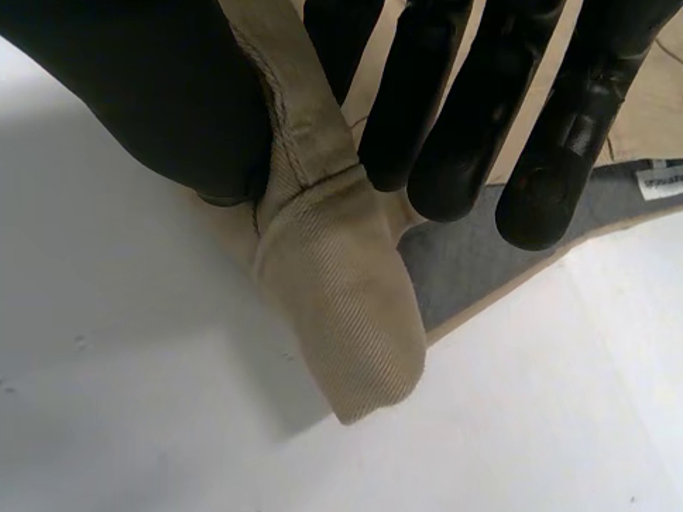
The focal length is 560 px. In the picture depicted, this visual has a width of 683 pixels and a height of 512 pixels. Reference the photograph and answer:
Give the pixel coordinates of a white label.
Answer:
(662, 182)

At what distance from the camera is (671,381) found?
0.26 meters

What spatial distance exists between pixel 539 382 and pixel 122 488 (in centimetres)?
14.7

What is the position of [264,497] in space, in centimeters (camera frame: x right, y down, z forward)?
(-1.9, 5.9, 13.9)

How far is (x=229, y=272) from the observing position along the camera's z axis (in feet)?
0.50

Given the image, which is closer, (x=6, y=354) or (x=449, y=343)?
(x=6, y=354)

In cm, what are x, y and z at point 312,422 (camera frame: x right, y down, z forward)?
(-0.8, 4.5, 15.2)

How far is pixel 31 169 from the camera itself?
132 millimetres

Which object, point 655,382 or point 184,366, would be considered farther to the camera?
point 655,382

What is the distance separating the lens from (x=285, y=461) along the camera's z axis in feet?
0.47

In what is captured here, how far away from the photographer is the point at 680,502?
0.23 metres

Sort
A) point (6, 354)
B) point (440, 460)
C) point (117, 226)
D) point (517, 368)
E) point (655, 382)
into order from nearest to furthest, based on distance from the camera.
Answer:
point (6, 354), point (117, 226), point (440, 460), point (517, 368), point (655, 382)

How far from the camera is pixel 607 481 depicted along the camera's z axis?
0.689 ft

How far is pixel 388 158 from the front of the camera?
133 millimetres

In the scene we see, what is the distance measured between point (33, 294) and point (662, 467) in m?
0.24

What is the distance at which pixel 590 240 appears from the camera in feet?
0.83
